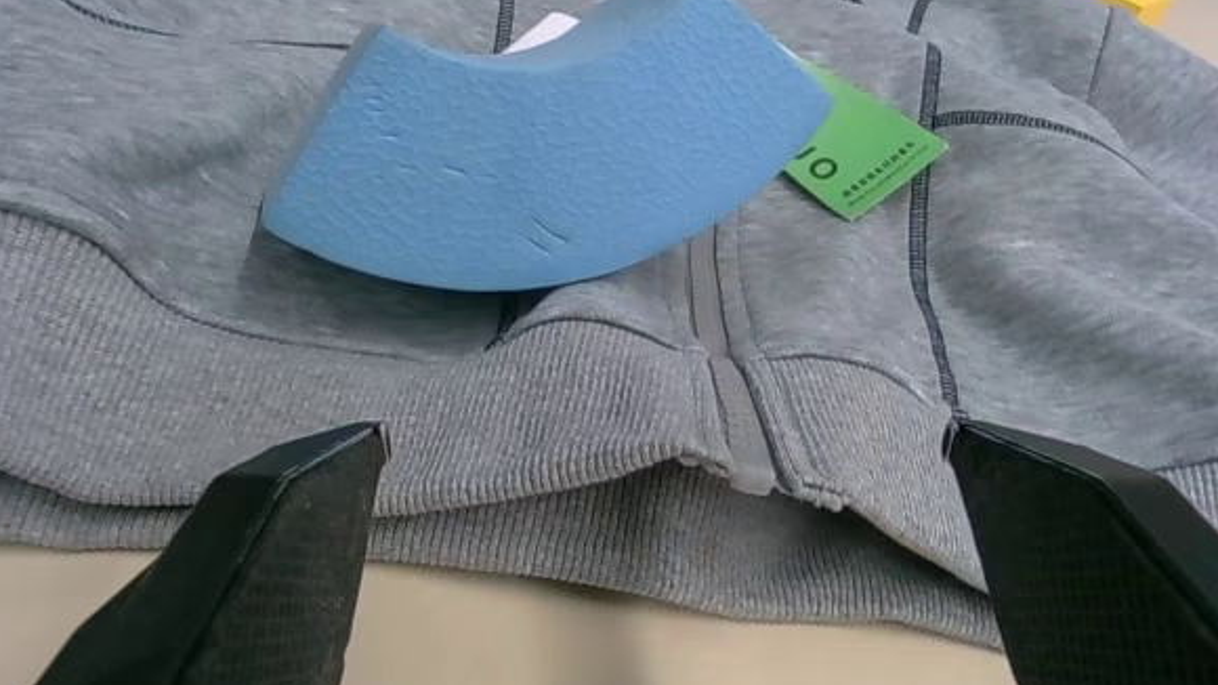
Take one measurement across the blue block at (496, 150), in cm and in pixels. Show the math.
Physical size: about 10.9 cm
Opposite edges: (272, 190), (827, 93)
Size in pixels = sqrt((827 - 272)^2 + (190 - 93)^2) = 563 px
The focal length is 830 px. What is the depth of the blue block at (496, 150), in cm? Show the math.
Depth = focal length * physical size / size in pixels = 830 * 10.9 / 563 = 16.1 cm
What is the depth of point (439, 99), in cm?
15.0
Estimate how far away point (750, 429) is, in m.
0.15
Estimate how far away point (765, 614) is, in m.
0.15
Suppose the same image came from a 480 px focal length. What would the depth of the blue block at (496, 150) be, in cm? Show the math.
Depth = focal length * physical size / size in pixels = 480 * 10.9 / 563 = 9.3 cm
